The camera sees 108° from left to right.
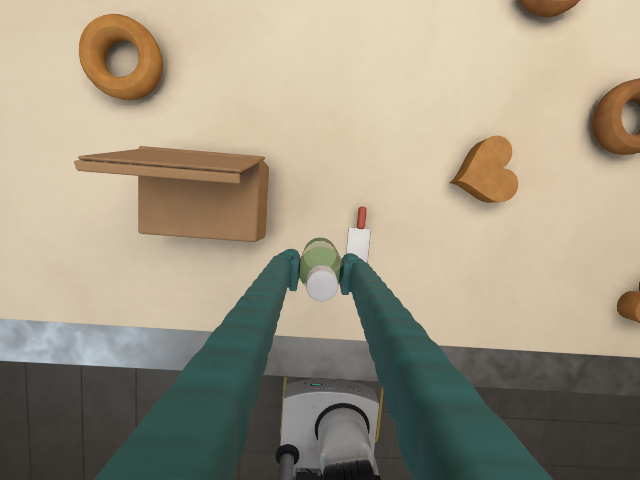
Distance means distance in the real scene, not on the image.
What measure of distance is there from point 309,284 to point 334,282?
0.071ft

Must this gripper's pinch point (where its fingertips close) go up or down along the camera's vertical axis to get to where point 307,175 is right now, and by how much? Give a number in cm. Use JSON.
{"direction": "up", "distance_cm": 18.2}

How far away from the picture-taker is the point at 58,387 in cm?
144.9

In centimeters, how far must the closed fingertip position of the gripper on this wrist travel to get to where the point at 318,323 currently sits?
29.8

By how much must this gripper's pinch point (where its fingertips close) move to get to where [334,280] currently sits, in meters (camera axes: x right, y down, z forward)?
(0.012, -0.004, -0.099)

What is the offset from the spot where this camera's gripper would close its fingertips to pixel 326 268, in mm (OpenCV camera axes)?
(6, -14, -89)

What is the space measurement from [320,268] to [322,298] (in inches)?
1.02

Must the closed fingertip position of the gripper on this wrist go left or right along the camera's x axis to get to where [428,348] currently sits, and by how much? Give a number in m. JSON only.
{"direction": "right", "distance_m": 0.047}

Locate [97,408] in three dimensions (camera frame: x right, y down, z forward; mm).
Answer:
(-1393, 1055, 1468)

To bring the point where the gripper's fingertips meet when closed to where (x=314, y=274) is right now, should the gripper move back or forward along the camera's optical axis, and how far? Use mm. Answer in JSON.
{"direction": "back", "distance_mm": 100}

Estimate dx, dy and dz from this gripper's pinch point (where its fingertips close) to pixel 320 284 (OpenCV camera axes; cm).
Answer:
(0.0, -0.1, -9.9)

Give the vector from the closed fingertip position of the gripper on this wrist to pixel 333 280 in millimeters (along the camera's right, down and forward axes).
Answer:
(12, -4, -99)

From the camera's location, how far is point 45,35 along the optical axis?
0.478m

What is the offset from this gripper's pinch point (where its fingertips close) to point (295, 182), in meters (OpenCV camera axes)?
(-0.054, -0.167, 0.219)

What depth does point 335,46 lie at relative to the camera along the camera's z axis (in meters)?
0.493

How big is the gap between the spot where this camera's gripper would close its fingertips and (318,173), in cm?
28.7

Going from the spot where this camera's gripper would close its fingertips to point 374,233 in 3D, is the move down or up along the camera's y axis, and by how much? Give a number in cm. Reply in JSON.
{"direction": "up", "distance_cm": 5.4}

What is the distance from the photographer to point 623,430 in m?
1.574

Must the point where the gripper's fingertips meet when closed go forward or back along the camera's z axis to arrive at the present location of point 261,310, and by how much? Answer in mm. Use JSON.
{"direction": "back", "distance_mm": 172}
